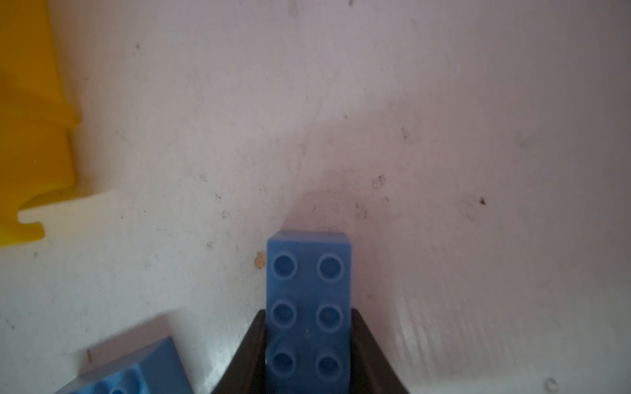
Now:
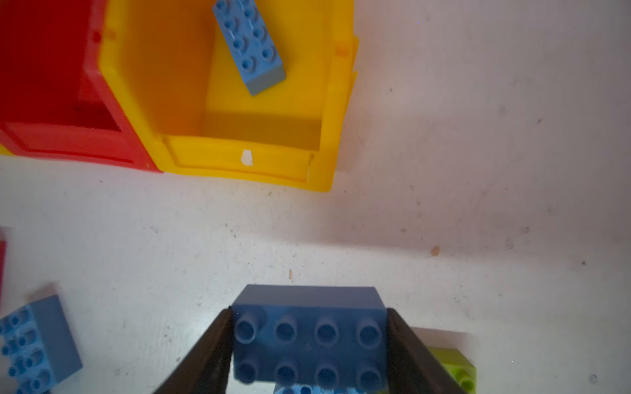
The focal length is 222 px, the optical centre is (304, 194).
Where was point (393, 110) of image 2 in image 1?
[149, 75]
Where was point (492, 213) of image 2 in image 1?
[323, 174]
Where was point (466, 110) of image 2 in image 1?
[245, 33]
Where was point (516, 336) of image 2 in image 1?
[409, 350]
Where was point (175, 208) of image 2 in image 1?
out of view
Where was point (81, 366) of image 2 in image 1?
out of view
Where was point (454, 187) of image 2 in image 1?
[259, 155]
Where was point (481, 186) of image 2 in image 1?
[296, 139]
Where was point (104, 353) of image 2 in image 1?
out of view
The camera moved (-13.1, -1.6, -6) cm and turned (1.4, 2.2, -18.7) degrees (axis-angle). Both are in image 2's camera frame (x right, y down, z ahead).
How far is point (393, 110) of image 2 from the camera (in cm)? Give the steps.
Match in image 1: (149, 75)
Lens distortion: small, but non-square pixels can throw off triangulation
Depth by eye ≈ 17.2 cm
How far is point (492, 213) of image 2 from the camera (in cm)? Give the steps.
Match in image 1: (323, 174)
Lens distortion: small
Corrected for the turn = (323, 174) rotated by (-1.4, -2.2, 18.7) degrees = (319, 185)
Disparity in x = 319 - 492 = -173 px
Pixels from centre = 319 - 304 = 15 px
Depth = (focal length × move right - pixels from centre × move ahead) / disparity = (222 × (-13.1) - 15 × (-6)) / (-173) = (-2908.2 - (-90)) / (-173) = -2818.2 / (-173) = 16.3 cm
